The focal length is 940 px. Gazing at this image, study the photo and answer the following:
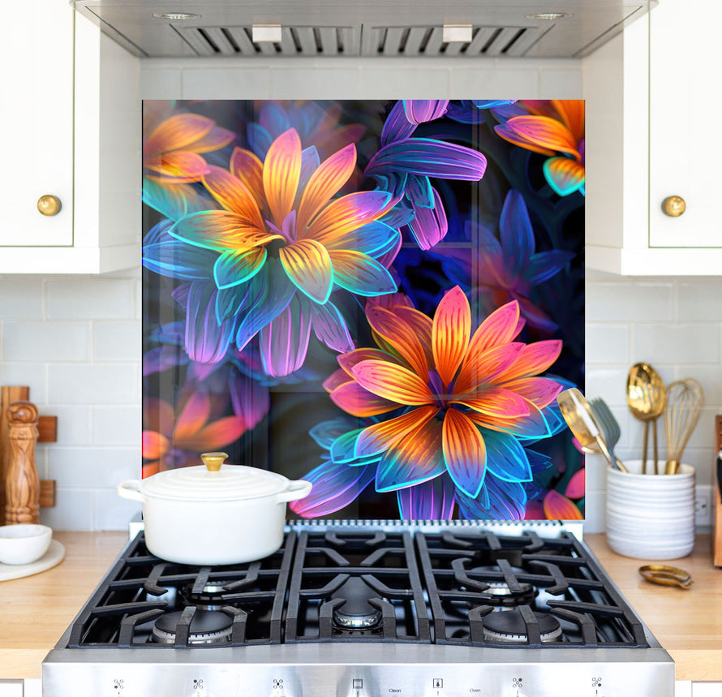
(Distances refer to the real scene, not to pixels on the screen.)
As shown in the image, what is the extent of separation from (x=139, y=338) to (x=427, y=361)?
66 cm

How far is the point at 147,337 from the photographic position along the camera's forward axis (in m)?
2.15

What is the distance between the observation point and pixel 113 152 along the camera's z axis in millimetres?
1873

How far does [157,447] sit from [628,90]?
1.26m

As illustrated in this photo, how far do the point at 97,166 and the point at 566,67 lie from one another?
105 cm

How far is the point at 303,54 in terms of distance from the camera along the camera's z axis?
208cm

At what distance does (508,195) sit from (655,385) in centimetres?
54

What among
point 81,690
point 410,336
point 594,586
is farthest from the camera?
point 410,336

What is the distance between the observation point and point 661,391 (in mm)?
2108

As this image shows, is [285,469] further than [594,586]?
Yes

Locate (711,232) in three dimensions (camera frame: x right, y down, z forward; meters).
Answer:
(0.65, -0.21, 1.74)

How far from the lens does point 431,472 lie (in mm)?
2141

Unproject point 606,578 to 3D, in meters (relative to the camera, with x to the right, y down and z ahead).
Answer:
(0.47, 0.44, 1.79)

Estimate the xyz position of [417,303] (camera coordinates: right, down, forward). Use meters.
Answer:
(0.13, -0.10, 2.12)

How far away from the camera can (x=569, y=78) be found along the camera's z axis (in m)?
2.10

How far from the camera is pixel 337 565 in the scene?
6.18 feet

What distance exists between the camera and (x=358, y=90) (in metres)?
2.10

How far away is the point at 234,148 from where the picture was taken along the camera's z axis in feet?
6.91

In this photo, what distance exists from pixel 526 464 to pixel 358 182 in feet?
2.43

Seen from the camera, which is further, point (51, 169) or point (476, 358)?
point (476, 358)

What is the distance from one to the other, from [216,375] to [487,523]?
0.70m

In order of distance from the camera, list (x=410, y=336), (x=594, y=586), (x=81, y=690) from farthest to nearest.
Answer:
(x=410, y=336), (x=594, y=586), (x=81, y=690)

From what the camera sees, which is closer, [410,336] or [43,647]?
[43,647]
